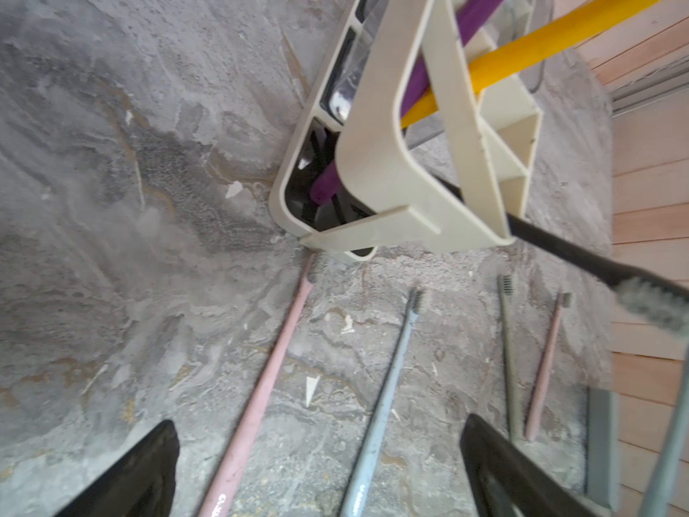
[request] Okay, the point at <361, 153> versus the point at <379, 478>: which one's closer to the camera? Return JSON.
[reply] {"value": "point at <361, 153>"}
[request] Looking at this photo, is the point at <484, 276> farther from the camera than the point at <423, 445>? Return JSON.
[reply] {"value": true}
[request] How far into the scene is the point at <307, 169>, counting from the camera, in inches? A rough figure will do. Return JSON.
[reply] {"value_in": 7}
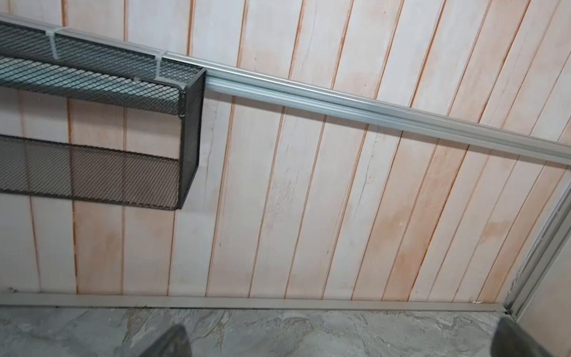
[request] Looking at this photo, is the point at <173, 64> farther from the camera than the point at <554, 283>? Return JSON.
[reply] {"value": false}
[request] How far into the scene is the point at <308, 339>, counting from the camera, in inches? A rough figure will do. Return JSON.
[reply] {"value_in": 22}
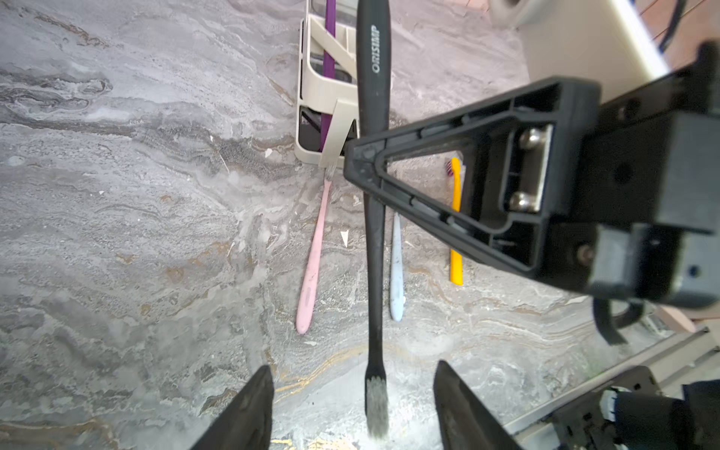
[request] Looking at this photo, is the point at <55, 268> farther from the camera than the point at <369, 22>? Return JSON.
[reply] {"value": true}
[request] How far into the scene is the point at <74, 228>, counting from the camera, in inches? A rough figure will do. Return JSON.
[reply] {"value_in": 9}
